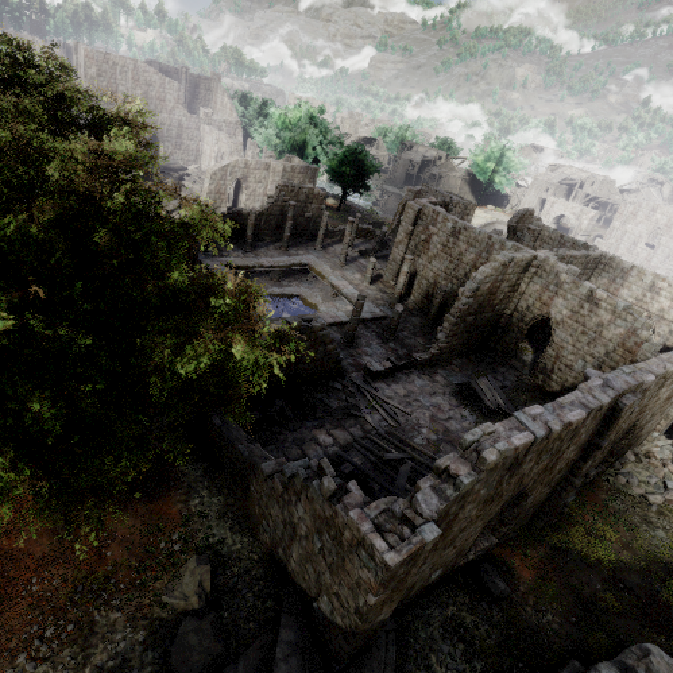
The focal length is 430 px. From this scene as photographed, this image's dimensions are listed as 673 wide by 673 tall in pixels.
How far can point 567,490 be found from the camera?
1527 centimetres

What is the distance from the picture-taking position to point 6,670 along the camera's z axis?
32.7 ft

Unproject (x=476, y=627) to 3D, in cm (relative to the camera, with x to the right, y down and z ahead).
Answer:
(414, 862, 1286)

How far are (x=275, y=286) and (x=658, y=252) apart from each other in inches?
2356

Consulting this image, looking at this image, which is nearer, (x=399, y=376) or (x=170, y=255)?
(x=170, y=255)

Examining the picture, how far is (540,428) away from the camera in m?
10.6

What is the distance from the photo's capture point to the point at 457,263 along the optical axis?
30210mm

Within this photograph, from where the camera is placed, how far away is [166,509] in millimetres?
14470

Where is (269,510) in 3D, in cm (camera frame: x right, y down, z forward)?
(-209, 535, 1326)

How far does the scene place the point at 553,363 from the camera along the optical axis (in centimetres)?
2574

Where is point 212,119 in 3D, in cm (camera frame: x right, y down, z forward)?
(-1742, -3041, 6010)

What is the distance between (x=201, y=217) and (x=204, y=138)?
59258 millimetres

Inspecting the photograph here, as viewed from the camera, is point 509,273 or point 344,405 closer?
point 344,405

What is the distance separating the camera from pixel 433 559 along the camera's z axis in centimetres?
1115

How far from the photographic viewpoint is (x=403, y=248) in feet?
110

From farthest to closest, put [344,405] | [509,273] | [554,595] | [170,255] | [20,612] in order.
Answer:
[509,273] > [344,405] > [554,595] > [20,612] > [170,255]

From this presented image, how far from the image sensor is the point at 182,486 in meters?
15.4

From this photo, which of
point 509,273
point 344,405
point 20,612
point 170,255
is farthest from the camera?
point 509,273

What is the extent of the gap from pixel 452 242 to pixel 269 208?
15.6m

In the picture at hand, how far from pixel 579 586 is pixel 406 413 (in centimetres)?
921

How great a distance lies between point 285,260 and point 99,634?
86.8 ft

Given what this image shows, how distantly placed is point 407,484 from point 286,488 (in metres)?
6.05

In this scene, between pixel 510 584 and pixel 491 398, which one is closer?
pixel 510 584
